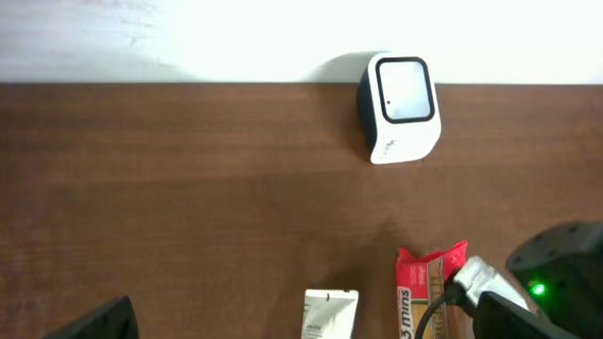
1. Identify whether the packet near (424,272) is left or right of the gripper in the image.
right
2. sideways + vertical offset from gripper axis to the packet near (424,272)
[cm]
Shift 12 centimeters right and 16 centimeters down.
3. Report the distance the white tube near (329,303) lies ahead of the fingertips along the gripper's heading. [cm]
Roughly 19 centimeters.
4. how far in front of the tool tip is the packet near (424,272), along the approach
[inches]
Around 9 inches forward.
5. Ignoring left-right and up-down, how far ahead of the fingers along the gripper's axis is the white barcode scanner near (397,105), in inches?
15 inches.
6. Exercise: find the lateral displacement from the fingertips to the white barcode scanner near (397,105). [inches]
Approximately 4 inches right.
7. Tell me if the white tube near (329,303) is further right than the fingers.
Yep.
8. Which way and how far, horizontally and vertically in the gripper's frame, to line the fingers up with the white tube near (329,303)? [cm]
It's 2 centimeters right and 18 centimeters down.
